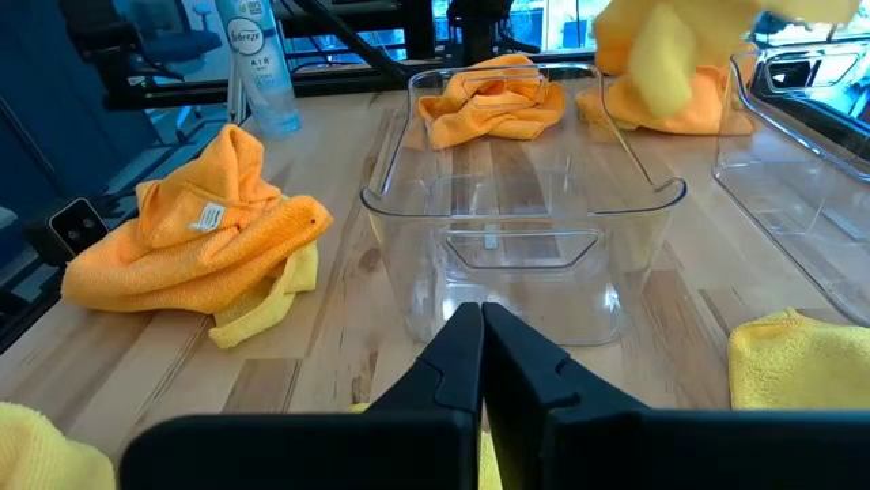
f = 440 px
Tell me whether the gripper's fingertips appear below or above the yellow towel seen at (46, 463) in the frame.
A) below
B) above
B
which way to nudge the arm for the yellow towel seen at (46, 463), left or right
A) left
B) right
A
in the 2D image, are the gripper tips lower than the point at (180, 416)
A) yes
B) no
B
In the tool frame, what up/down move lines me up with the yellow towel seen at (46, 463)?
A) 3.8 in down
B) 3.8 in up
A
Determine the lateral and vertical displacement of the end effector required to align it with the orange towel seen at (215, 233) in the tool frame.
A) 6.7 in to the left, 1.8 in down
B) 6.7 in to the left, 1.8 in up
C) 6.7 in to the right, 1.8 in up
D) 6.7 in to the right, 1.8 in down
A
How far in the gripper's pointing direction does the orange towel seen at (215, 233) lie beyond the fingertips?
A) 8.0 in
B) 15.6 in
A
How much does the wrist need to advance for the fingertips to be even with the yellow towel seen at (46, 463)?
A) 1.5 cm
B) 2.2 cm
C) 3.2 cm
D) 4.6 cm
D
